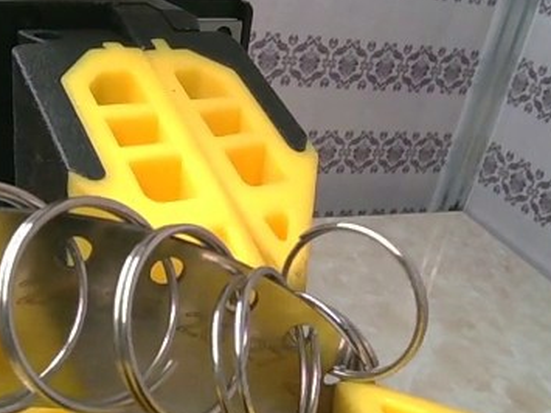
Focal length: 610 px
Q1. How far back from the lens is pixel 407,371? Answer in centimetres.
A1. 61.2 centimetres from the camera.

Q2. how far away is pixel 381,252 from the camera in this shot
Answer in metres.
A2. I'd estimate 0.809 metres.

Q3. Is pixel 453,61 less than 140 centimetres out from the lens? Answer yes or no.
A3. yes

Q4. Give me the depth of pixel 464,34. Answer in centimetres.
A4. It's about 89.3 centimetres away.

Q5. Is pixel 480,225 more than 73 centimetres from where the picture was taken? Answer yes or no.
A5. yes

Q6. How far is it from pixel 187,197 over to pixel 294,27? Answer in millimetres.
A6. Roughly 715 millimetres in a straight line.

